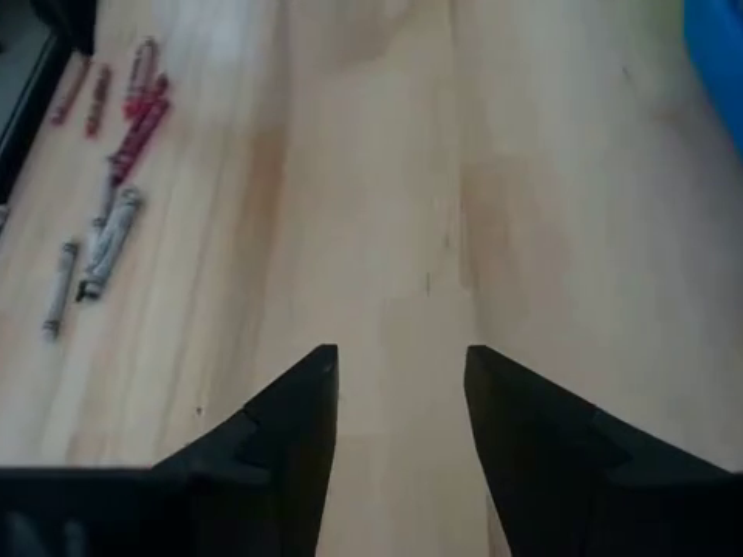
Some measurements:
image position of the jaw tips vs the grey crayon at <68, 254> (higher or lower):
lower
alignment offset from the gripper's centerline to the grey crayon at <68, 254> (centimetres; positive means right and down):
-22.0, 4.5
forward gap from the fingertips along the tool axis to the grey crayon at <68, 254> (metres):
0.238
